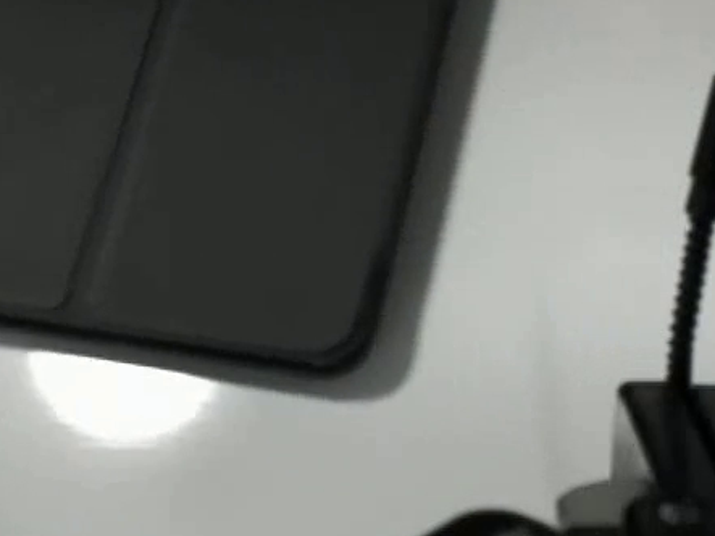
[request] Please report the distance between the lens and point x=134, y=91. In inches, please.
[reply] 11.4 inches
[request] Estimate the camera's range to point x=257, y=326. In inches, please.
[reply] 10.2 inches
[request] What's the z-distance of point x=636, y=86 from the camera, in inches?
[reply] 10.6 inches
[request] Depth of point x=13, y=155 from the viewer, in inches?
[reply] 11.5 inches
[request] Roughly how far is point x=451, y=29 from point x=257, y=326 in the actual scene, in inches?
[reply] 3.4 inches
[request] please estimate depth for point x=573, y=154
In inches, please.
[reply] 10.5 inches
